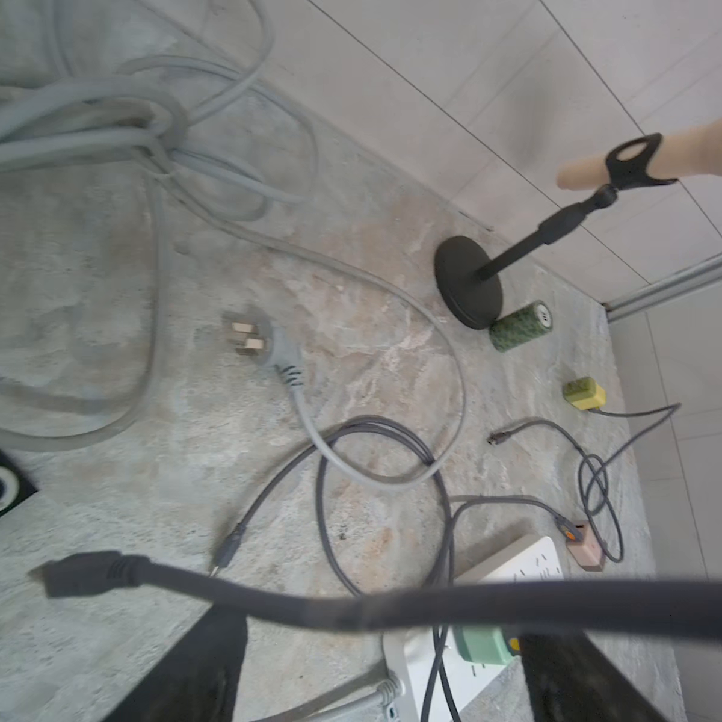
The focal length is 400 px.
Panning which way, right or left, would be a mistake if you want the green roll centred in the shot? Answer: left
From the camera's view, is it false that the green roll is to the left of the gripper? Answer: yes
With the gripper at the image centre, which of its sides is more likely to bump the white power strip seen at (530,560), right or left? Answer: right
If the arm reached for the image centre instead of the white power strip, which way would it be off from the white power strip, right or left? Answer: left
